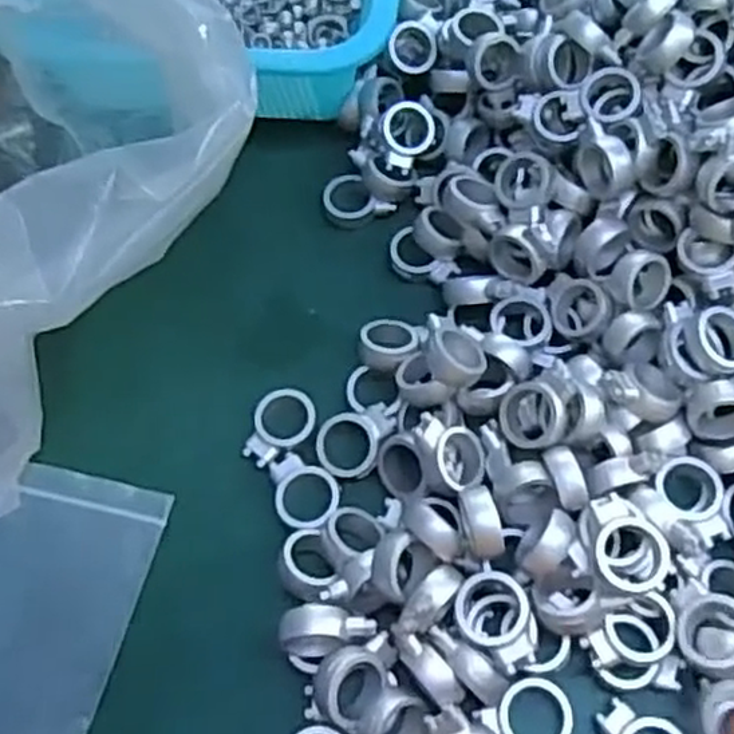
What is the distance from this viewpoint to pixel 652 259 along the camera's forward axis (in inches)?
14.28

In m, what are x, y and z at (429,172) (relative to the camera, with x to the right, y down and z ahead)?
(0.030, -0.093, 0.420)

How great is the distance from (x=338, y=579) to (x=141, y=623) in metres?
0.08

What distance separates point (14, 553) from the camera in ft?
1.21

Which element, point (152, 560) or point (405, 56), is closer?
point (152, 560)

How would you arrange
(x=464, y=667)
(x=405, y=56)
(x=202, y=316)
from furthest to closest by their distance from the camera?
(x=405, y=56) → (x=202, y=316) → (x=464, y=667)

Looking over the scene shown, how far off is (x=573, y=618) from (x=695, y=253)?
0.16 m

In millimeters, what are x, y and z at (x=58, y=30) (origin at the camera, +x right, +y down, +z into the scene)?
(-121, -132, 345)

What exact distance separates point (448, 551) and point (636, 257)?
142mm

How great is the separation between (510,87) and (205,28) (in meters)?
0.17

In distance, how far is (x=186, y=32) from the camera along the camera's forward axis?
0.30 metres

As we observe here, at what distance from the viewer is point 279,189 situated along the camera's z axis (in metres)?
0.43

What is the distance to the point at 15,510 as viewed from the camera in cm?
37.2

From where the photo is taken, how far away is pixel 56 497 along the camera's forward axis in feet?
1.22

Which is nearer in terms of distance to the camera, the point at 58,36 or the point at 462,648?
the point at 462,648

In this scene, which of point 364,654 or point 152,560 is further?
point 152,560

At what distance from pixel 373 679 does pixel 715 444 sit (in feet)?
0.52

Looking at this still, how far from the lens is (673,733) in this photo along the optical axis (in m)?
0.32

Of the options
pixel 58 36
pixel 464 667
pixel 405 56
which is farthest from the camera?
pixel 405 56

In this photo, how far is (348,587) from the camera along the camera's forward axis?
1.091 ft

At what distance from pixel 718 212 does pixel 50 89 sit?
0.920 ft

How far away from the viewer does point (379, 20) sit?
1.271ft

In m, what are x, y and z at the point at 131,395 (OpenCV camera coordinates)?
(-0.101, 0.012, 0.389)
